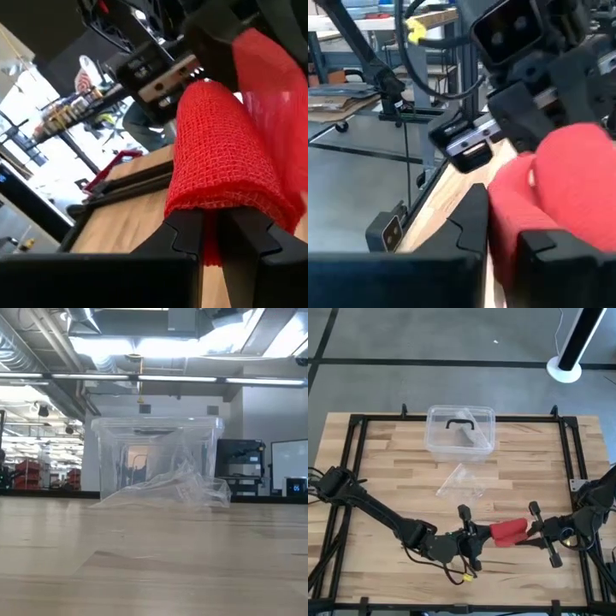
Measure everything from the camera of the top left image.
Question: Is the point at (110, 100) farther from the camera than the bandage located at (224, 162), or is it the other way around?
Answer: point at (110, 100)

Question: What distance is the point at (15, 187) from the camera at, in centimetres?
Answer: 163.6

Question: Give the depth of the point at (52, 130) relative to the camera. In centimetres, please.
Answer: 239.3

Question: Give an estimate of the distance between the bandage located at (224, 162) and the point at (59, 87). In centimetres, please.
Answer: 397.5

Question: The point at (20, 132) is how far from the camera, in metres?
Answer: 4.439

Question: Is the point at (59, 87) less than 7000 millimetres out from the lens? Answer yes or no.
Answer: Yes.

